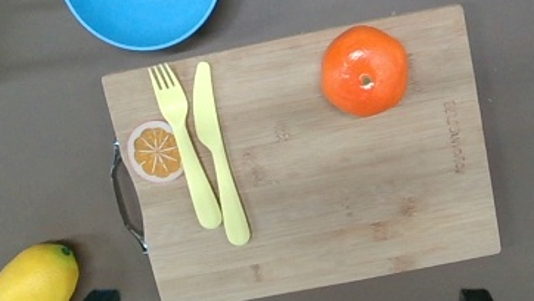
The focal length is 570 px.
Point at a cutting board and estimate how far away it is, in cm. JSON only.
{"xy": [350, 198], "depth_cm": 53.0}
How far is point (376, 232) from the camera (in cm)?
53.5
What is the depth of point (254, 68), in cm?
51.1
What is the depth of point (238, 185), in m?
0.528
